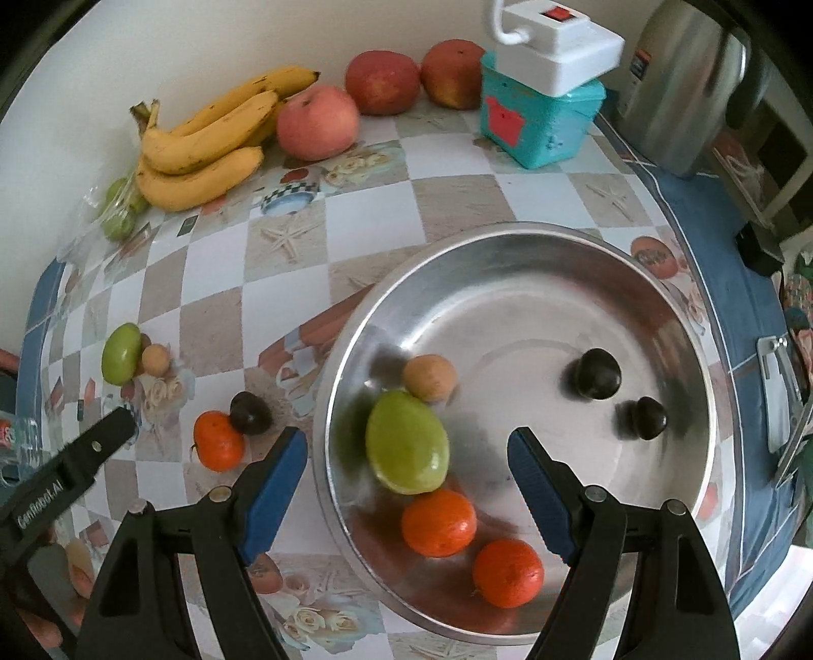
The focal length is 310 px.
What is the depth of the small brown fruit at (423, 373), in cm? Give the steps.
True span ≈ 2.7 cm
Endpoints: (406, 363), (453, 391)
Span in the image = √((453 − 406)² + (391 − 363)²) = 55 px
Distance from the camera = focal length × true span / span in the image = 310 × 2.7 / 55 = 15.2 cm
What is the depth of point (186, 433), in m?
0.177
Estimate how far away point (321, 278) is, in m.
0.194
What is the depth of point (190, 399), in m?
0.183
